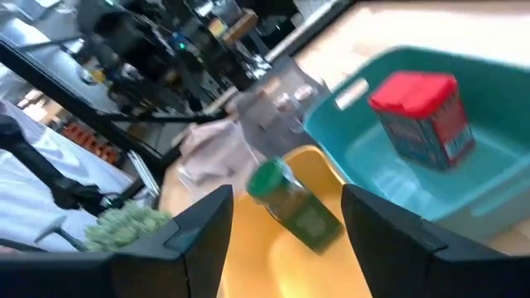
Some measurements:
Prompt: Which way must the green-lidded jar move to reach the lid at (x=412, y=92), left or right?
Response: right

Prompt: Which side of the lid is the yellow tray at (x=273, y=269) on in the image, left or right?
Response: left

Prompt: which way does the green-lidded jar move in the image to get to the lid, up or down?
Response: up

